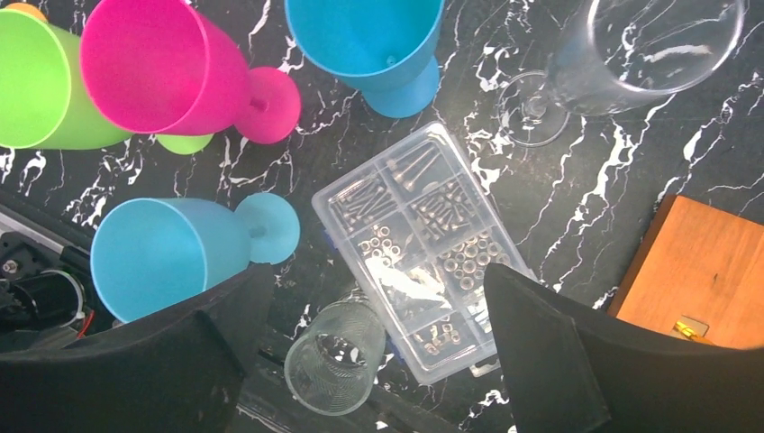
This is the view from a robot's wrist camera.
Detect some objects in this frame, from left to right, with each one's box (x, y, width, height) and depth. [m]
- clear glass cup: [285, 299, 101, 117]; 0.313 m
- clear plastic organizer box: [313, 123, 222, 261]; 0.342 m
- wooden box: [608, 196, 156, 152]; 0.326 m

